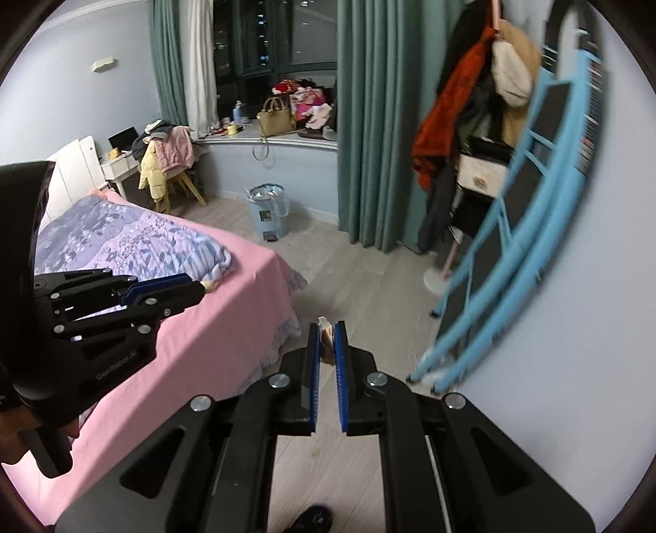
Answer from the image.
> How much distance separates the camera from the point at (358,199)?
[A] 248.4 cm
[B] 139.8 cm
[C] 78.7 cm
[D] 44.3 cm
B
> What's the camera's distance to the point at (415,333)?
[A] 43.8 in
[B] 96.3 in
A
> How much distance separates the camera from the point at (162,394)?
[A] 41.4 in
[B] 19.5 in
B
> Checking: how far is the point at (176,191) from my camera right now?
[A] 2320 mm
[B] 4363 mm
A
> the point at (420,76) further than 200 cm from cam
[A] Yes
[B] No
B
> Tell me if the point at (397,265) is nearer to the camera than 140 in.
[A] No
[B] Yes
B
